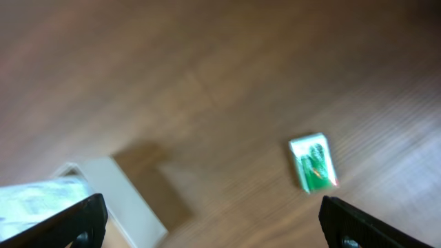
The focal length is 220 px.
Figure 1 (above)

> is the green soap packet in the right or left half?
right
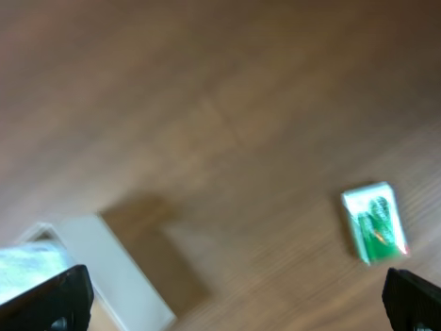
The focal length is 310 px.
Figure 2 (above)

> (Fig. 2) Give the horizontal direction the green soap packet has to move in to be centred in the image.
left
